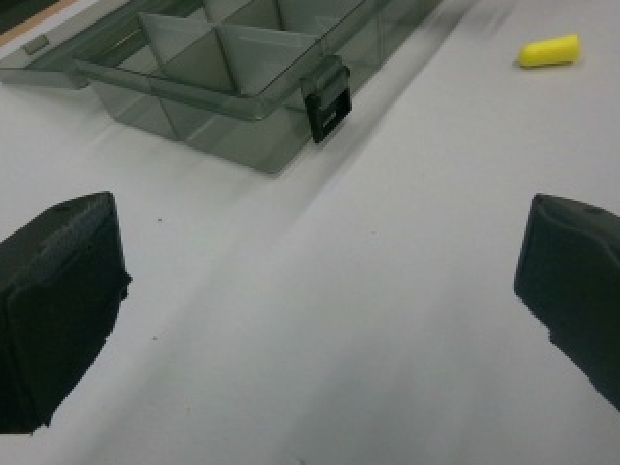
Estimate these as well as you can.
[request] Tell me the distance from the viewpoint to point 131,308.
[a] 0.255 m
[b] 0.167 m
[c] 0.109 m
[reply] [b]
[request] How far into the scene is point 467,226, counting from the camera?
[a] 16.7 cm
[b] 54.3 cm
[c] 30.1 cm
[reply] [a]
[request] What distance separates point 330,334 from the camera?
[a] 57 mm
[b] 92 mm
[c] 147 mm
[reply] [c]
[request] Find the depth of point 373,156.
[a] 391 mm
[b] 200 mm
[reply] [b]
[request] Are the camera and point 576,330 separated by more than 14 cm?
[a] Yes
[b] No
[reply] [b]
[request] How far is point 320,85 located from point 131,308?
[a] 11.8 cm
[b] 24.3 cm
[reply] [a]
